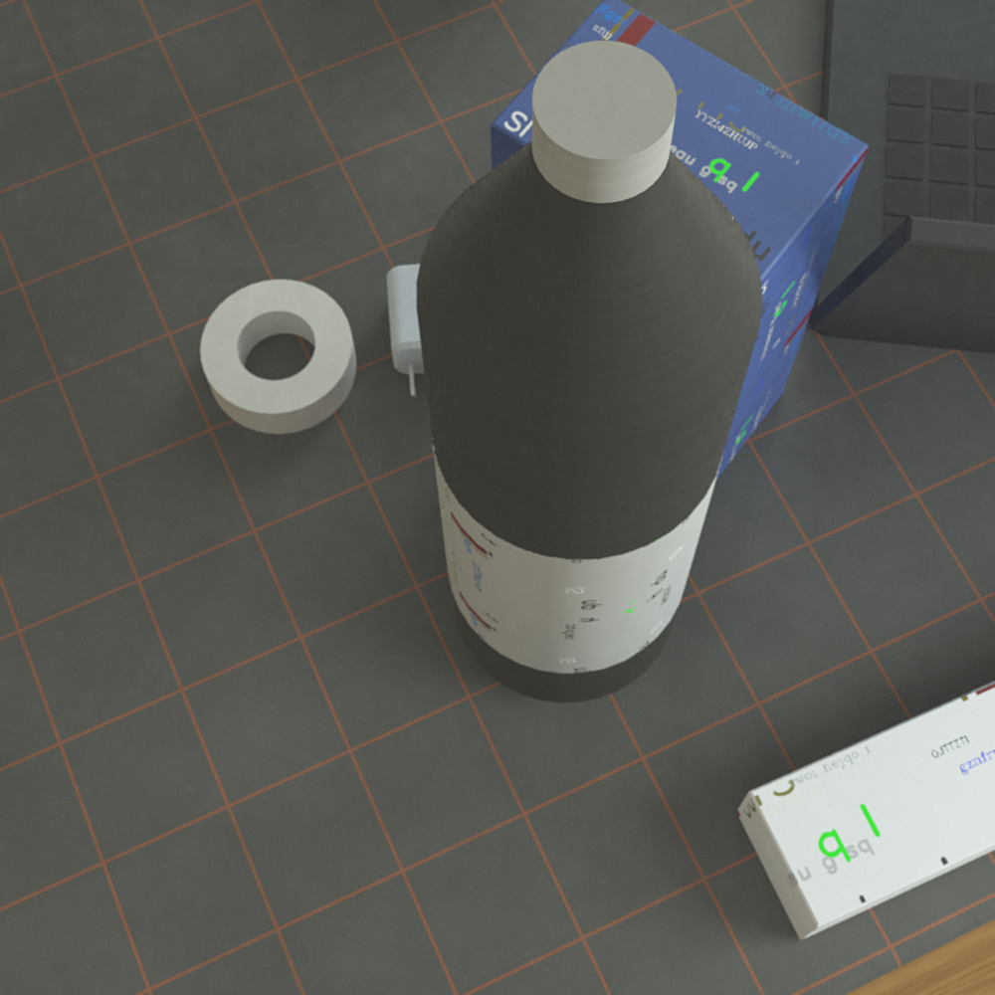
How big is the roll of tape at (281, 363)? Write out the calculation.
Actual size ≈ 6.4 cm
Endpoints: (255, 283), (303, 429)
Size in pixels = √((303 - 255)² + (429 - 283)²) = 154 px
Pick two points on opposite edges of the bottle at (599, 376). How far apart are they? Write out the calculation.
Actual size ≈ 8.5 cm
Endpoints: (419, 324), (733, 415)
Size in pixels = √((733 - 419)² + (415 - 324)²) = 327 px
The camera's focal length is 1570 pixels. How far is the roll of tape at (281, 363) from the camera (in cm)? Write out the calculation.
Depth = focal length × actual size / size in pixels = 1570 × 6.4 / 154 = 65.2 cm
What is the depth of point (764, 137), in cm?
48.8
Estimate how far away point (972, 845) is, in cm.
53.8
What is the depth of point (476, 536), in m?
0.470
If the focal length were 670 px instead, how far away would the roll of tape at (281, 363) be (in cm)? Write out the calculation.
Depth = focal length × actual size / size in pixels = 670 × 6.4 / 154 = 27.8 cm
